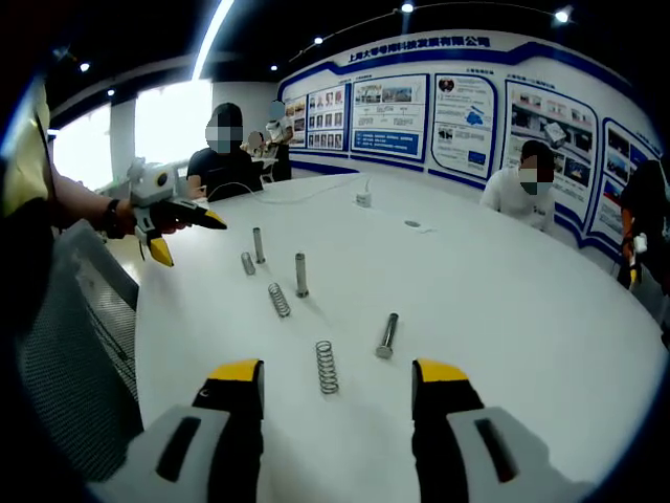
Input: Which one is more distant from the lens: point (341, 356) or point (445, 241)?
Output: I'd go with point (445, 241).
Input: Which would the camera see as farther away: point (451, 280) or point (456, 303)?
Output: Point (451, 280) is the more distant one.
Input: Can you tell how far point (394, 401) is from the camera?
Output: The camera is 16.1cm from point (394, 401).
